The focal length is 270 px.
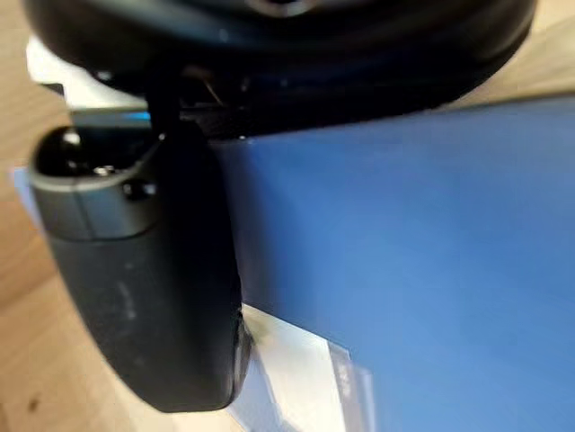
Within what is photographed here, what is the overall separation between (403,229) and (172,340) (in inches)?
2.16

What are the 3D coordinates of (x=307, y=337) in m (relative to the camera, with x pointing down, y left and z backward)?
(0.038, -0.005, -0.086)

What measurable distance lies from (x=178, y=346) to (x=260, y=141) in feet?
0.164

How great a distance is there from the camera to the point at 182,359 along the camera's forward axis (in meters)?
0.066

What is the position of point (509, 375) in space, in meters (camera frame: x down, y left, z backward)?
(0.025, -0.034, -0.042)

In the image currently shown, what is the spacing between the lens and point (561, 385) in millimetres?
40

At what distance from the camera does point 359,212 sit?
0.201 ft

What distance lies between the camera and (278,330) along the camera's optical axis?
83 mm

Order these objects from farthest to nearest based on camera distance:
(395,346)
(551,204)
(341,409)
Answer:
(341,409) → (395,346) → (551,204)

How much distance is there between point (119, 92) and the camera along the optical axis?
0.047 meters

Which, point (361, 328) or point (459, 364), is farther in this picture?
point (361, 328)

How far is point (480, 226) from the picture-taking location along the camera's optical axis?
0.131 ft

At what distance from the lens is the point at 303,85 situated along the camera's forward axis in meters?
0.050

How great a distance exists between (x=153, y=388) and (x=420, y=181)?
8.0 centimetres

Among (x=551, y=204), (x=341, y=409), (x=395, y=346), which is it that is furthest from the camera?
(x=341, y=409)

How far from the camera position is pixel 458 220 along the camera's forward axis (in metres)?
0.042

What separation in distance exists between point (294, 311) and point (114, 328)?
4.7cm

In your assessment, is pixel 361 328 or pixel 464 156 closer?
pixel 464 156

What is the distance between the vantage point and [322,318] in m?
0.079

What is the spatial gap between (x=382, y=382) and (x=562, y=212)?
48 mm

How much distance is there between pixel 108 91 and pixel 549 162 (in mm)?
68

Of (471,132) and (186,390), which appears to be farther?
(186,390)

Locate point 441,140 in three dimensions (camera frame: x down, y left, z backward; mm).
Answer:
(-13, -25, -46)
